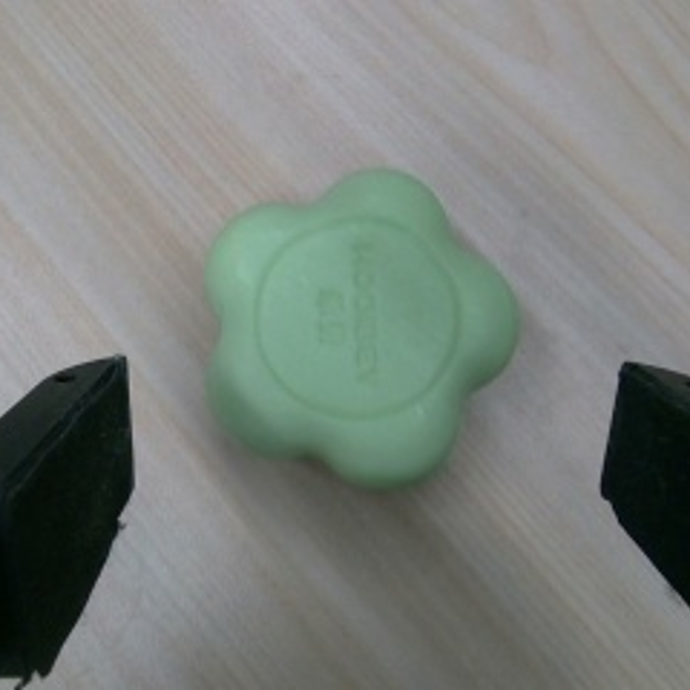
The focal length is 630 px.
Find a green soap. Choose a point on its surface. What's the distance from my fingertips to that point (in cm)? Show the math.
Where the fingertips would meet: pixel (356, 381), depth: about 11.2 cm
Green soap: pixel (369, 314), depth: about 12.0 cm
Ahead = object depth - fingertip depth = 12.0 - 11.2 = 0.8 cm
Right of the fingertips: about 0.3 cm
Down from the fingertips: about -1.2 cm
Straight-line distance = sqrt(ahead^2 + right^2 + down^2) = sqrt(0.8^2 + 0.3^2 + (-1.2)^2) = 1.5 cm
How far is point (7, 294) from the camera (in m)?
0.156
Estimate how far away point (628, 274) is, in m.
0.156
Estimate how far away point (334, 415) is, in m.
0.118
